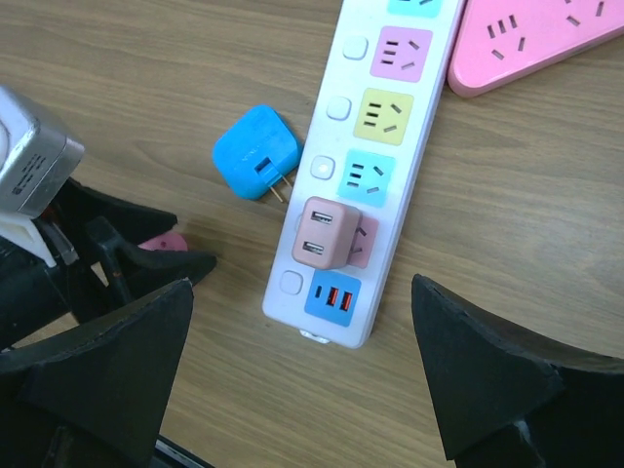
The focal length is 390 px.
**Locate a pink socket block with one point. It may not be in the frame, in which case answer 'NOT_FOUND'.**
(527, 44)

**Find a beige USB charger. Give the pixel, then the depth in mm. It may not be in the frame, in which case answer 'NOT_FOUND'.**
(326, 232), 220 mm

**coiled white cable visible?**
No.

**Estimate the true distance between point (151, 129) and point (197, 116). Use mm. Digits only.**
50

